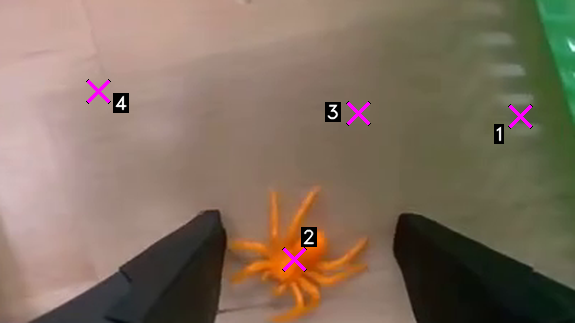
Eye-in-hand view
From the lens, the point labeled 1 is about 9.4cm away.
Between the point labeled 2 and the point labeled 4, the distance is 5.4cm.
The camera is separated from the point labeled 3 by 9.5cm.
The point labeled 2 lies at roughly 10.2cm from the camera.
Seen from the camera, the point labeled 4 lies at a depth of 9.4cm.
